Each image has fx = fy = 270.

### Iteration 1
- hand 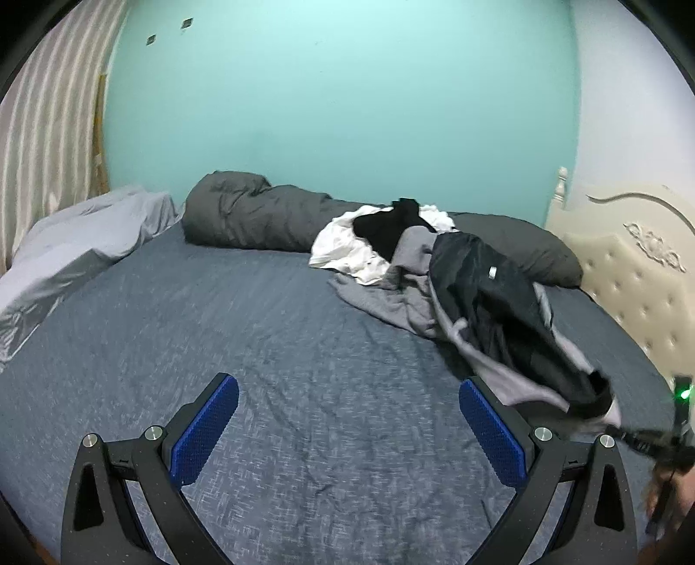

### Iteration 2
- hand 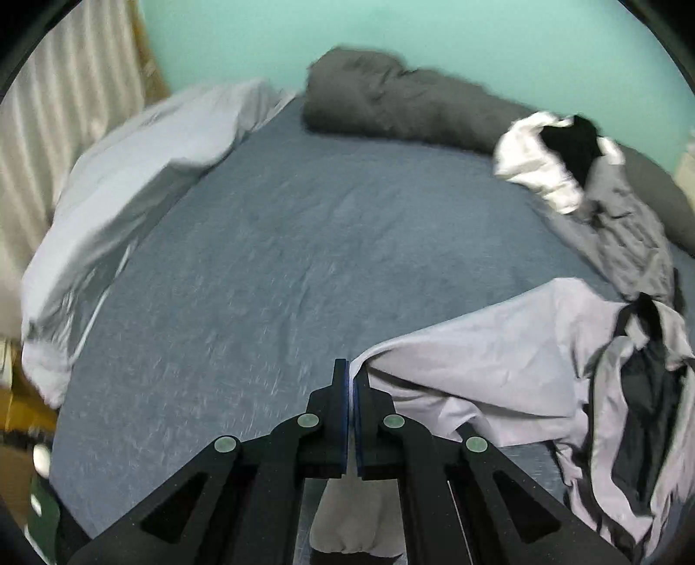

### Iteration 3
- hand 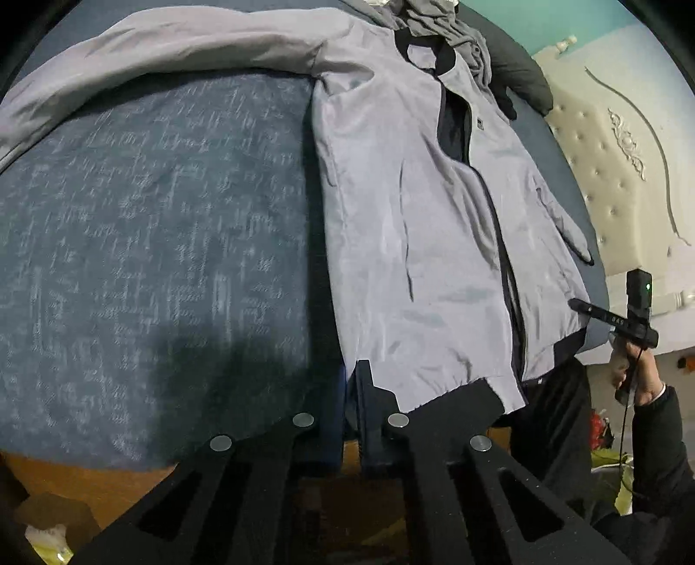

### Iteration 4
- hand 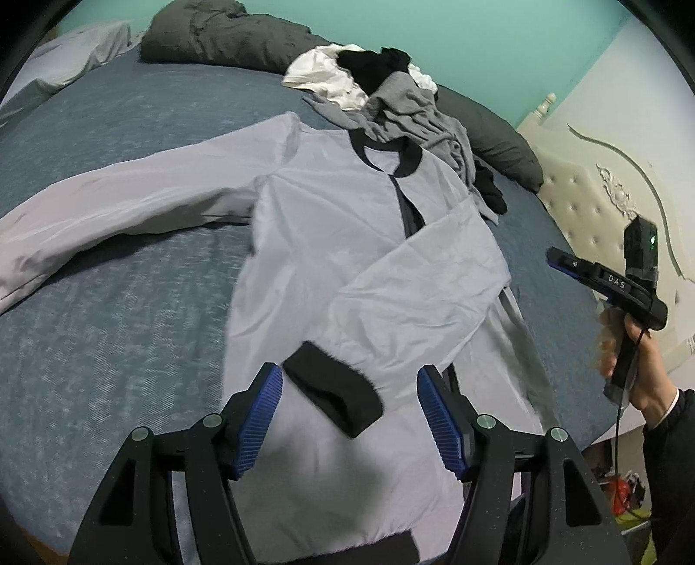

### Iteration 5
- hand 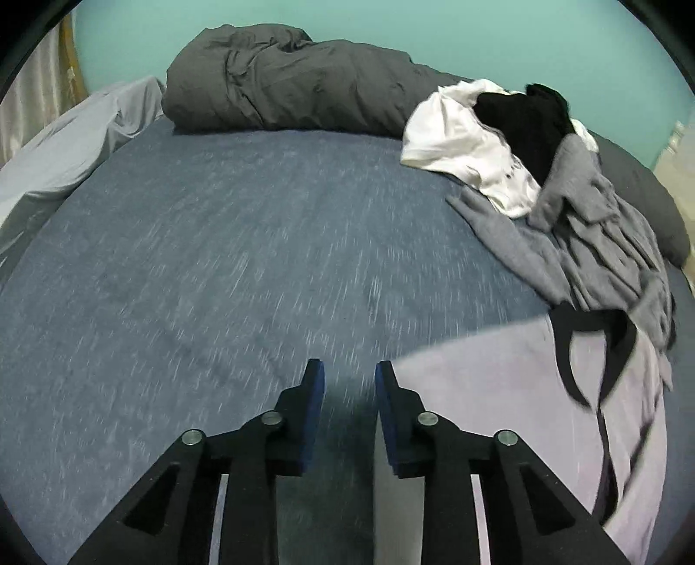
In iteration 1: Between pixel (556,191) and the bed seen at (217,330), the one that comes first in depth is the bed seen at (217,330).
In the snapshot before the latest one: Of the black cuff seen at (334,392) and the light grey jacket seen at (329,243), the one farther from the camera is the light grey jacket.
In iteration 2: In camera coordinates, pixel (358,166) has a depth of 23 in.
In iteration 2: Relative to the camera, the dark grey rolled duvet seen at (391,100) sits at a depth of 22 in.
